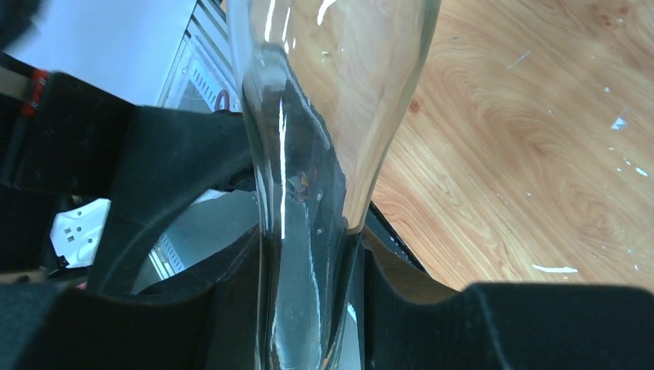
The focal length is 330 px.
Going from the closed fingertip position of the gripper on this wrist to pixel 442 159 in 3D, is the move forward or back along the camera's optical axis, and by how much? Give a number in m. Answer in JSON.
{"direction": "forward", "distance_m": 0.204}

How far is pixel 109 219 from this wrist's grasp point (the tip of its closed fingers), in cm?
9.6

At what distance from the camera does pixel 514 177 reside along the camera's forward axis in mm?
314

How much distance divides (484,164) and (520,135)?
0.041 m

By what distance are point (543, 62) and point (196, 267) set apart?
32.5cm

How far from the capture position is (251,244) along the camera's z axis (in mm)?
109

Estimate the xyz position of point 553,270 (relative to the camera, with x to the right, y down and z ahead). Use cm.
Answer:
(21.5, 8.2, 30.7)

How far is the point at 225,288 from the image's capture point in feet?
0.249

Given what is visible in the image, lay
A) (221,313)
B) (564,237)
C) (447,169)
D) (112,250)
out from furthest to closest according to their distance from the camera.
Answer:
(447,169) → (564,237) → (112,250) → (221,313)

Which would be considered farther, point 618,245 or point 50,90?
point 618,245

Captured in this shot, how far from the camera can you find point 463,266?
35.8 centimetres

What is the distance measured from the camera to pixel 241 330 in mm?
90

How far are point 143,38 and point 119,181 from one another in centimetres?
49.9

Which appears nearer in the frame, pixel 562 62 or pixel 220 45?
pixel 562 62

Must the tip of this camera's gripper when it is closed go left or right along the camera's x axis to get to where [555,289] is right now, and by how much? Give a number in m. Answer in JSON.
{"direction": "right", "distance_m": 0.030}

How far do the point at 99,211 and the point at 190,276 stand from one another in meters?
0.369

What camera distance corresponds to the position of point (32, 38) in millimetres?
448

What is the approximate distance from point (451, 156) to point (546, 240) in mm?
117

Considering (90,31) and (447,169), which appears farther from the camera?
(90,31)

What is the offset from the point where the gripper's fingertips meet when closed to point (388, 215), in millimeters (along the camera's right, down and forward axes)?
(84, 20, 254)

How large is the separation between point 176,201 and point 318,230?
70 millimetres

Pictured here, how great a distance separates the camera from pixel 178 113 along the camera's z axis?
0.152 m

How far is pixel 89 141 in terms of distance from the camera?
14.7 centimetres

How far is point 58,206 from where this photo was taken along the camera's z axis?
0.154 m

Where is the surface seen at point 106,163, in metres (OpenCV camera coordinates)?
(-0.103, -0.009, 0.156)

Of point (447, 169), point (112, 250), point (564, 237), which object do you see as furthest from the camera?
point (447, 169)

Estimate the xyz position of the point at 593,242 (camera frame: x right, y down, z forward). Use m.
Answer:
(0.235, 0.052, 0.286)
